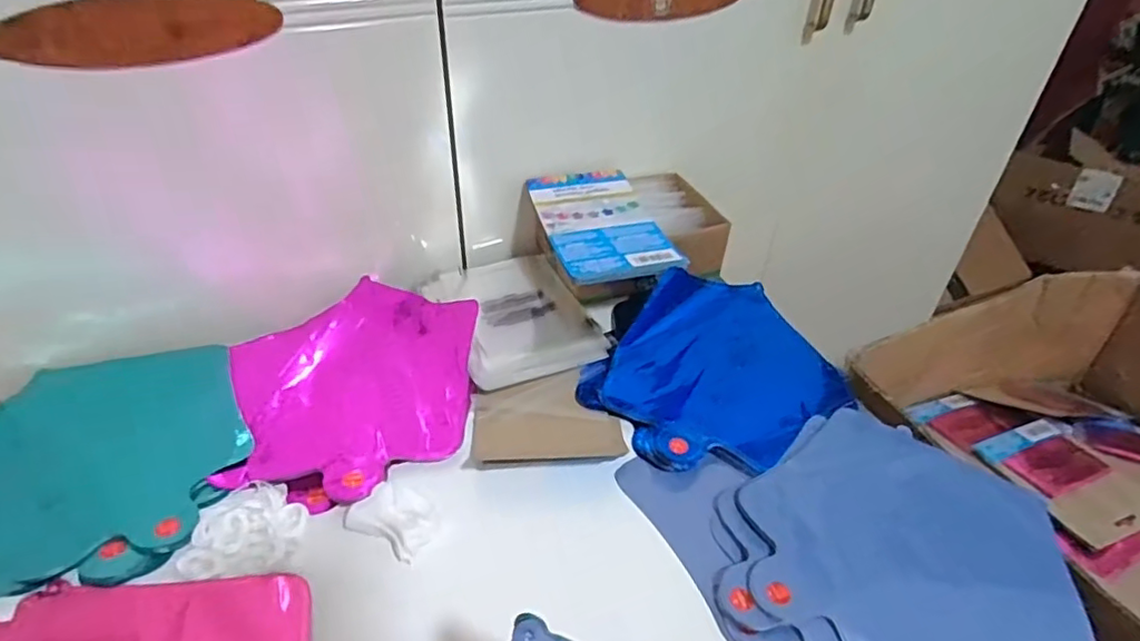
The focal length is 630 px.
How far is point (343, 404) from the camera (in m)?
0.55
